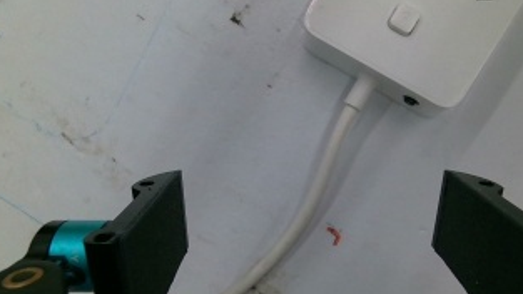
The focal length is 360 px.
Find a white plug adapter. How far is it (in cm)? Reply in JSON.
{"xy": [415, 37], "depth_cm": 17.3}
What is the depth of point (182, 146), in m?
0.220
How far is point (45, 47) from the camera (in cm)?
22.7
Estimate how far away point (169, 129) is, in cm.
22.1
